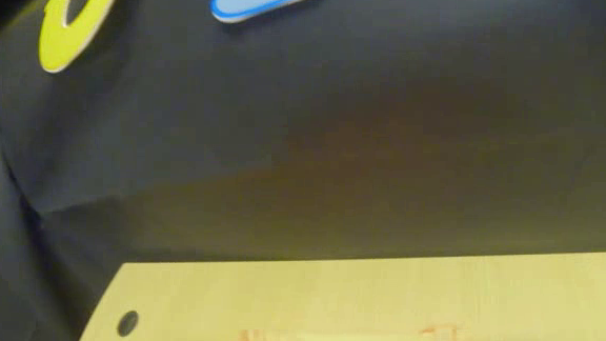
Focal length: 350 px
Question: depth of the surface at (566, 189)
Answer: 29.8 cm.

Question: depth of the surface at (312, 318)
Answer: 41.1 cm.

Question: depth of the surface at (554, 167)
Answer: 28.9 cm.

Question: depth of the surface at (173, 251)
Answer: 53.8 cm.

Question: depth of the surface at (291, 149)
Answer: 39.9 cm.

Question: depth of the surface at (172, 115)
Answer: 40.7 cm.

